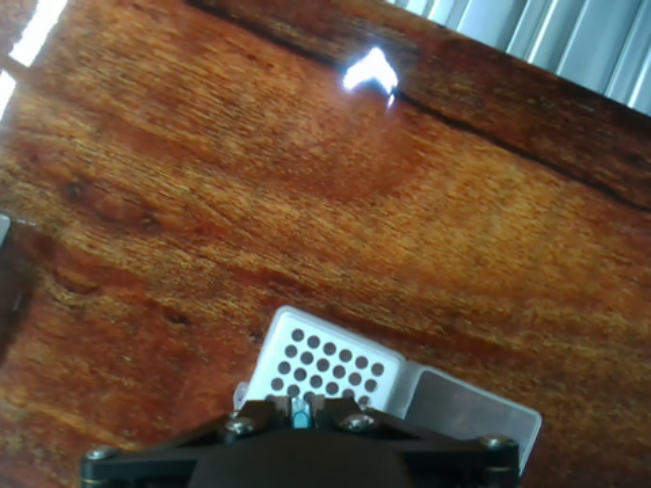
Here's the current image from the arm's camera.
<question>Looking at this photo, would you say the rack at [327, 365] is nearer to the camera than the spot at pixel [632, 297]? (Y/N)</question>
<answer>Y</answer>
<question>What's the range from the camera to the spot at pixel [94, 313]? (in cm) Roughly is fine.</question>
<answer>42</answer>
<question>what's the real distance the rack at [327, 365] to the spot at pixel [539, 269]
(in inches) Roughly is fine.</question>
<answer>7</answer>
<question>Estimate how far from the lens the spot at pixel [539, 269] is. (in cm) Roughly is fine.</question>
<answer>44</answer>
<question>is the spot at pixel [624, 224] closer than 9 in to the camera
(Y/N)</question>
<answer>N</answer>
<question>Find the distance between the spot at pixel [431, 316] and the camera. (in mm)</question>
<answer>436</answer>
